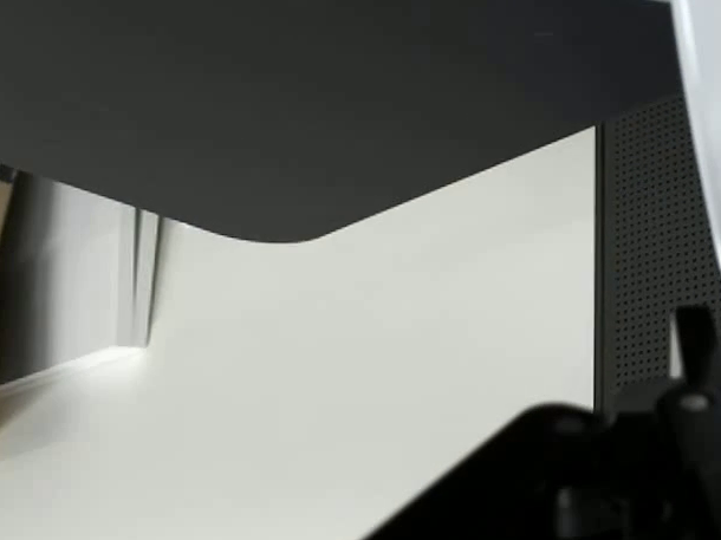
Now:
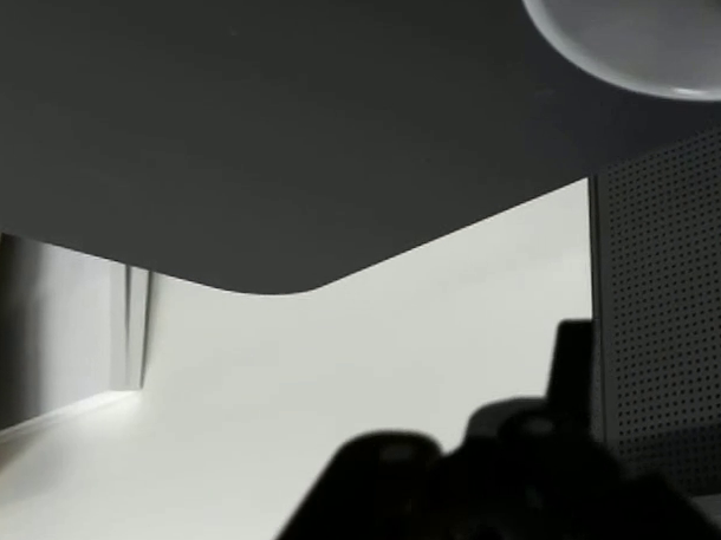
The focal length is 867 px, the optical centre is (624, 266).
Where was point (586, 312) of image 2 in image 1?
[588, 281]
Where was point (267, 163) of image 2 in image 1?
[267, 101]
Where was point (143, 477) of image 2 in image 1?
[146, 433]
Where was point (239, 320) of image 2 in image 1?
[244, 281]
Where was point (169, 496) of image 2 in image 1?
[170, 453]
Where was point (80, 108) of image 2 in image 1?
[81, 34]
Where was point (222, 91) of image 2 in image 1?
[222, 22]
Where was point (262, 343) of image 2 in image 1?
[267, 304]
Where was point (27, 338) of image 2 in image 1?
[36, 292]
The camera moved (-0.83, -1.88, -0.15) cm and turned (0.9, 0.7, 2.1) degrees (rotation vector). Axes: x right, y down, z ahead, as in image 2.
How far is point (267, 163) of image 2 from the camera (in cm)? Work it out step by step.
Match in image 1: (267, 101)
Lens distortion: small
Without the rotation = (267, 101) rotated by (-0.9, -0.7, -2.1) degrees = (250, 128)
Disparity in y = 128 - 163 = -35 px
Pixels from centre = 128 - 266 = -138 px
Depth = (focal length × move down - pixels from centre × move ahead) / disparity = (867 × (-1.88) - (-138) × (-0.15)) / (-35) = (-1629.96 - 20.7) / (-35) = -1650.66 / (-35) = 47.2 cm
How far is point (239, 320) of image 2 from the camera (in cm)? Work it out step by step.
Match in image 1: (244, 281)
Lens distortion: small
Without the rotation = (244, 281) rotated by (-0.9, -0.7, -2.1) degrees = (232, 309)
Disparity in y = 309 - 320 = -11 px
Pixels from centre = 309 - 266 = 43 px
Depth = (focal length × move down - pixels from centre × move ahead) / disparity = (867 × (-1.88) - 43 × (-0.15)) / (-11) = (-1629.96 - (-6.45)) / (-11) = -1623.51 / (-11) = 147.6 cm
